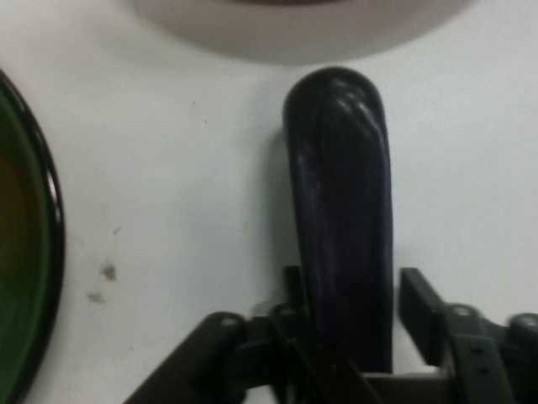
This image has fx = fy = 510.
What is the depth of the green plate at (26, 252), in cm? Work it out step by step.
Physical size ≈ 11.1 cm
Edge pixels: (32, 114), (32, 380)
Size in pixels = 380 - 114 = 266 px
Depth = focal length × physical size / size in pixels = 510 × 11.1 / 266 = 21.3 cm
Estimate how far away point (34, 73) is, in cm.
23.8
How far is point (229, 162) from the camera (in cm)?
23.1
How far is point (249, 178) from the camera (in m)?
0.229
